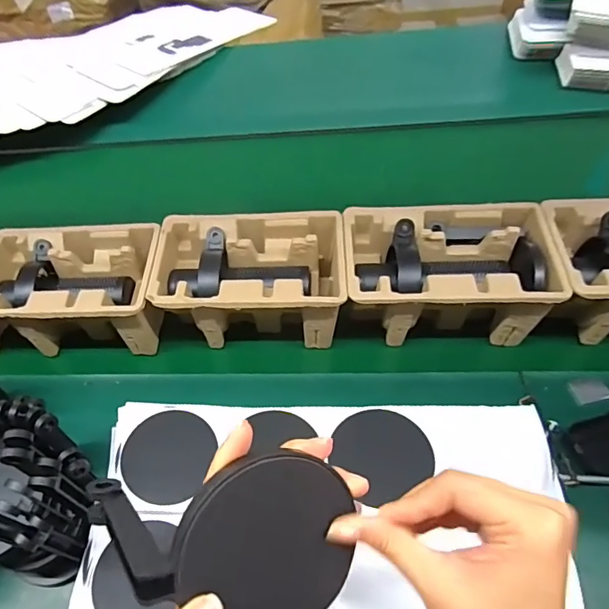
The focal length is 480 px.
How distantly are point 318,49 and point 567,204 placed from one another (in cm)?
71.0

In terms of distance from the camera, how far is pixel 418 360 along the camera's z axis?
2.084 ft

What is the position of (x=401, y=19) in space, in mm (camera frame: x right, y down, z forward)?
(337, -1041, 1986)

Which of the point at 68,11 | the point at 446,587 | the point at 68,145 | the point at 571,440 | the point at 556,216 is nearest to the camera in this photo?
the point at 446,587

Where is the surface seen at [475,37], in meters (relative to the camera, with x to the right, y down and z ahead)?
(0.337, -0.534, 1.107)

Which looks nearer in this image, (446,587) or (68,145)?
(446,587)

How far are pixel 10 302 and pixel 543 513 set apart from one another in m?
0.567

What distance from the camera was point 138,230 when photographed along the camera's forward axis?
0.604 metres

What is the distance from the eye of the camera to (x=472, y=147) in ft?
3.148

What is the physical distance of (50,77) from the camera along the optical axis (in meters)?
0.904

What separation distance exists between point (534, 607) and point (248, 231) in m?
0.498

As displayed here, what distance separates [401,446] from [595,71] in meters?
0.804

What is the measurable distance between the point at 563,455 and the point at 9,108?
988mm

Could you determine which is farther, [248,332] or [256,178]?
[256,178]

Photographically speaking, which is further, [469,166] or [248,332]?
[469,166]

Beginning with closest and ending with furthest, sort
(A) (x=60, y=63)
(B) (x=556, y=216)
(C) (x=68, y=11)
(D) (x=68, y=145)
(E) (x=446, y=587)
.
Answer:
(E) (x=446, y=587), (B) (x=556, y=216), (D) (x=68, y=145), (A) (x=60, y=63), (C) (x=68, y=11)

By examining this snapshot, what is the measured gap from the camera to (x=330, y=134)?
3.118 ft

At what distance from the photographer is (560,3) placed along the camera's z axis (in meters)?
0.970

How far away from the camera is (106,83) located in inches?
36.29

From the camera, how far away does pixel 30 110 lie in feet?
2.760

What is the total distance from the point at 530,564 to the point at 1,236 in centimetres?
65.8

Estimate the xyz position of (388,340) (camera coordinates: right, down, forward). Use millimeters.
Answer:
(100, 49, 613)

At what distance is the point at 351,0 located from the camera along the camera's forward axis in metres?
1.884
